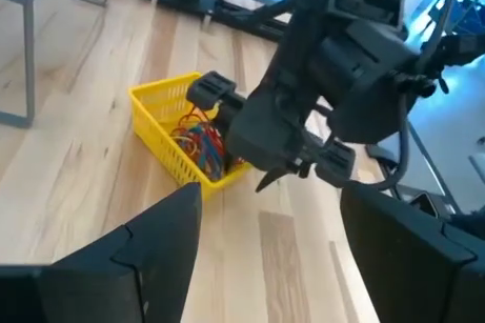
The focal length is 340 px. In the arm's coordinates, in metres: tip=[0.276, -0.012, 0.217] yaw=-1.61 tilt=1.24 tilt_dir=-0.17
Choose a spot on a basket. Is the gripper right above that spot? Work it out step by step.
Basket: at (160, 105)
Spot straight below the gripper: below the image
Offset right in the image ≈ -0.055 m
Offset up in the image ≈ 0.279 m
Image right, in the arm's axes = (cos(yaw), sin(yaw)) = (cos(-1.61), sin(-1.61)) = (-0.039, -0.999)
Image up, in the arm's axes = (-sin(yaw), cos(yaw)) = (0.999, -0.039)
Move = offset right · image right + offset up · image up = -0.055 · (-0.039, -0.999) + 0.279 · (0.999, -0.039) = (0.281, 0.044) m
Goal = tip + move = (0.276, -0.012) + (0.281, 0.044) = (0.557, 0.032) m
Distance to move = √(0.281² + 0.044²) = 0.284 m
Lined up (within 0.02 m)? 0.284 ≥ 0.02, so no
